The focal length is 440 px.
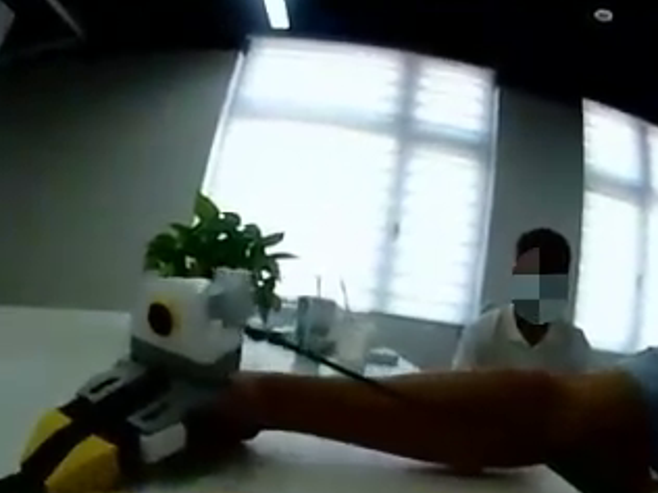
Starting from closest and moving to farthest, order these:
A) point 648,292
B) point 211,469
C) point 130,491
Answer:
point 130,491 < point 211,469 < point 648,292

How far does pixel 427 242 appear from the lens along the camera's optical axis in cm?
251.8

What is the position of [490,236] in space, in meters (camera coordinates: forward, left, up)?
(2.446, -0.932, 0.076)

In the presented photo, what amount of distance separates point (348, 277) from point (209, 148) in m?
1.174

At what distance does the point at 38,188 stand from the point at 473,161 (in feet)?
9.684

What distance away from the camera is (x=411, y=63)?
8.929 ft

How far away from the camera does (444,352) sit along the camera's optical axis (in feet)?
7.850

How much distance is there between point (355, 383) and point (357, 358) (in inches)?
26.31

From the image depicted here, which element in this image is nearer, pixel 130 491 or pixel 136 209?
pixel 130 491

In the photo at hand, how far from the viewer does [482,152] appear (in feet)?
8.512

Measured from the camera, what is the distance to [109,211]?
2.591 m

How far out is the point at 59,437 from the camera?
0.205 meters

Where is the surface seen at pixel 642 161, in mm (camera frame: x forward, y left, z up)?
(2509, -2187, 683)

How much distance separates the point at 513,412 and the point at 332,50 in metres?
2.861

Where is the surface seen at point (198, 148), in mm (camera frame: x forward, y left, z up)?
(2640, 807, 625)

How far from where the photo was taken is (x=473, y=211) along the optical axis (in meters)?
2.536

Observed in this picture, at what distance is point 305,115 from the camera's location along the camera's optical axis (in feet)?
8.852

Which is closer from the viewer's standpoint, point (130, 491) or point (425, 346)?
point (130, 491)

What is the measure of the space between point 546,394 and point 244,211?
2.433 meters

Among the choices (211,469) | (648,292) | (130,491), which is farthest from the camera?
(648,292)

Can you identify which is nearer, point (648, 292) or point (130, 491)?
point (130, 491)

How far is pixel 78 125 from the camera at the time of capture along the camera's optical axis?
8.946 feet

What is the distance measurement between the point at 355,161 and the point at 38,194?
7.268 feet
